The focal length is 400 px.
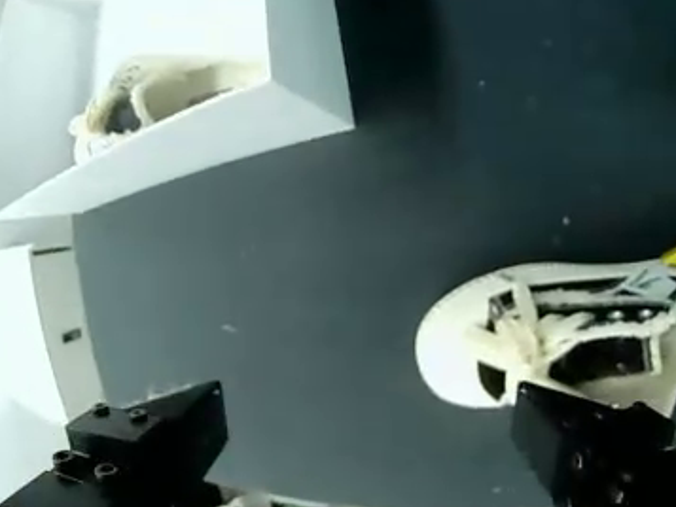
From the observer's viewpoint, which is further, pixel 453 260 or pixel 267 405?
pixel 267 405

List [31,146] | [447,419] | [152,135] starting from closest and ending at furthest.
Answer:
[152,135] < [447,419] < [31,146]

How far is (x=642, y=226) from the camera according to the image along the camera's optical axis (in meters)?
0.25

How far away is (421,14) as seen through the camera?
0.931 ft

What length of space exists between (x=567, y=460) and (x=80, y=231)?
1.777 feet

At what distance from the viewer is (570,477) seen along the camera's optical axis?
0.209 feet

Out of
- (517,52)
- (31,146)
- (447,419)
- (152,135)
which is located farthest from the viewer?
(31,146)

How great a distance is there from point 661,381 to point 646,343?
0.174 feet

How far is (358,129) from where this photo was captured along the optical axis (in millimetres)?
313

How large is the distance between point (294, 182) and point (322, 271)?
3.12 inches

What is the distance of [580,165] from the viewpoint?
0.854 feet

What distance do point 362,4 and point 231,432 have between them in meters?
0.45

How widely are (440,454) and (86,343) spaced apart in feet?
3.08

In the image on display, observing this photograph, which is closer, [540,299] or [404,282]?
[540,299]

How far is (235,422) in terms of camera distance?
1.297ft

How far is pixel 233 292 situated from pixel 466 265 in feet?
0.70

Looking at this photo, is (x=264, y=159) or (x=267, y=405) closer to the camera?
(x=264, y=159)

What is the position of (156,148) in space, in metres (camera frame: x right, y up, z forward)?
(-0.128, 0.072, 0.252)

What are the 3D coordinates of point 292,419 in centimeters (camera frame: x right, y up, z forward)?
(-4.6, -16.3, 36.9)

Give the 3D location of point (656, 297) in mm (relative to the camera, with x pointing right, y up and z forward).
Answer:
(203, -29, 196)

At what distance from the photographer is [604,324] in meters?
0.19

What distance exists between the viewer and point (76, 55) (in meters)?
0.42

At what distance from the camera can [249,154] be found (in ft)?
1.11
